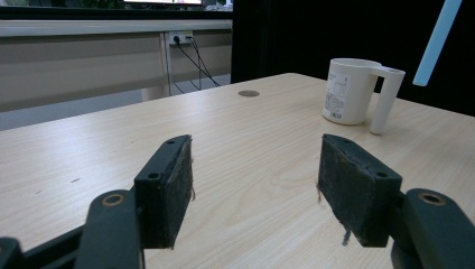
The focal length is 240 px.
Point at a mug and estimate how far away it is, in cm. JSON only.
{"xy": [350, 89], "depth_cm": 37.1}
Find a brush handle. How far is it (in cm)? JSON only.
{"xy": [437, 38], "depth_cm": 23.4}
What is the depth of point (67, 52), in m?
1.263
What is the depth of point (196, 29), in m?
1.601
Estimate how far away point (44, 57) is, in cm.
121.4
